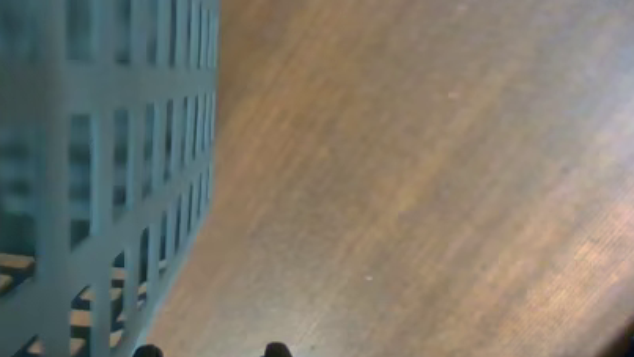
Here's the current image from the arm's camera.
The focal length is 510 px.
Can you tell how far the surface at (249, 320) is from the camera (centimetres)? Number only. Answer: 32.7
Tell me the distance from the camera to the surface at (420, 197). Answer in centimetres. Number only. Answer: 30.6
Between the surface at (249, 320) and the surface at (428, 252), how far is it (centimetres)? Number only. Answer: 12.0
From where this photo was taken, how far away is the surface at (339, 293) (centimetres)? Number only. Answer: 32.0
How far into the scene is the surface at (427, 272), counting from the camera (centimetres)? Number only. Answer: 31.4
